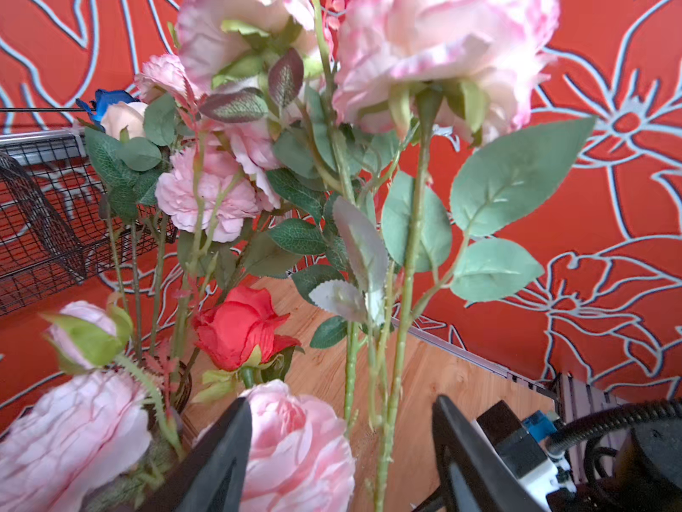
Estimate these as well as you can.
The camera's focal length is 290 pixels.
### Going straight to the pink peony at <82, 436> from the red rose at <238, 326>, does the wrist move toward the image's right or left side?
left

### If the image is turned a quarter turn counterclockwise, does the red rose at <238, 326> end up lower or higher than the pink peony?
higher

### Would the pink bloom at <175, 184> survive a crop that discards the left half of the image?
no

### Pushing the pink bloom leftward: does that bring it nearer the image centre?
no

### If a point cloud filter discards everything beyond a cutoff distance, which of the pink peony or the red rose at <238, 326> could survive while the other is cut?
the pink peony

### If the camera may only move in a straight line, which of the pink bloom or the pink peony is the longer trip to bump?
the pink bloom

